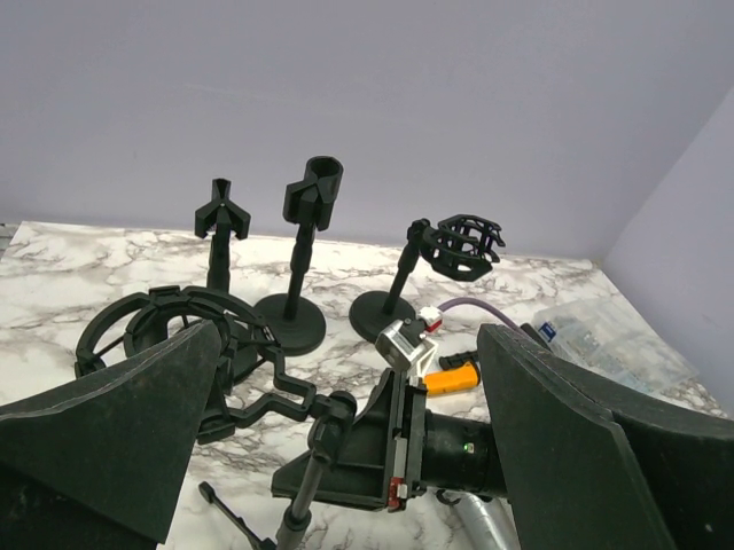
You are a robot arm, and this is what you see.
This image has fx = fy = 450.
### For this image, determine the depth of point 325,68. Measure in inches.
~25 in

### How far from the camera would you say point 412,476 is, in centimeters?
~31 cm

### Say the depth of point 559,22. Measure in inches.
~26 in

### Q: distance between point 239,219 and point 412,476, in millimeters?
~281 mm

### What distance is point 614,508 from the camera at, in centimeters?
~7 cm

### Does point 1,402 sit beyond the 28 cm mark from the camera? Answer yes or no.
yes

